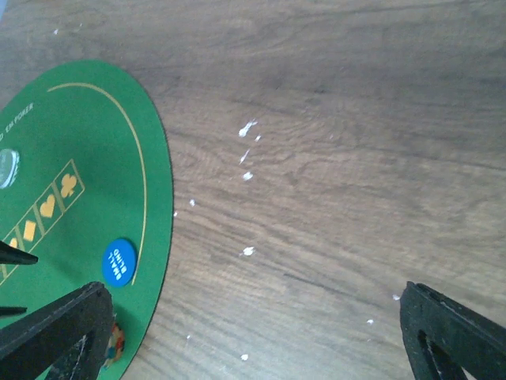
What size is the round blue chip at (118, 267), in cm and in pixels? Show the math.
Physical span ≈ 4.9 cm
Edge pixels: (118, 239), (118, 286)
Span in the image = 286 - 239 = 47 px
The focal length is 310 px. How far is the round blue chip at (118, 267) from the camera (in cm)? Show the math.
Depth = focal length · physical span / span in the image = 310 · 4.9 / 47 = 32.3 cm
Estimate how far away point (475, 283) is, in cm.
19.2
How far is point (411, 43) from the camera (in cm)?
23.9
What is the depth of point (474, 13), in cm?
22.3
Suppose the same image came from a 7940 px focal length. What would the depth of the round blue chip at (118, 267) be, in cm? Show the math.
Depth = focal length · physical span / span in the image = 7940 · 4.9 / 47 = 827.8 cm
